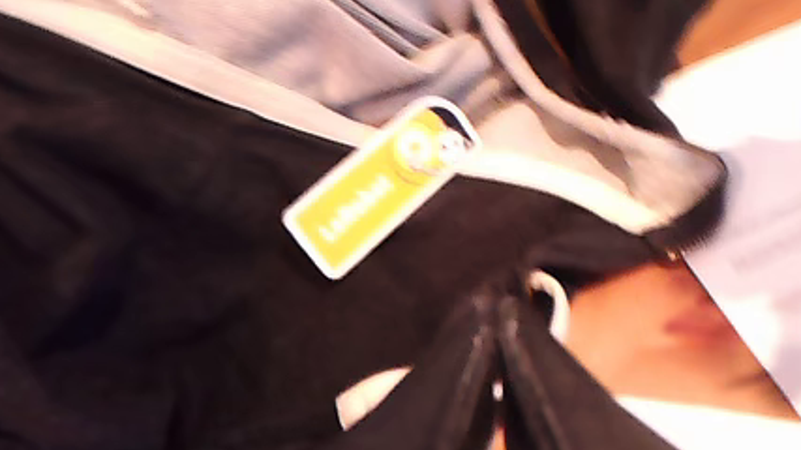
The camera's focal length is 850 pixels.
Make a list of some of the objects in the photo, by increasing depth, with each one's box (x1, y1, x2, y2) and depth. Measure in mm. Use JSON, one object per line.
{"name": "white ring", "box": [529, 272, 570, 343], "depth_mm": 333}
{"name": "yellow tag", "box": [283, 98, 480, 279], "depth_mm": 368}

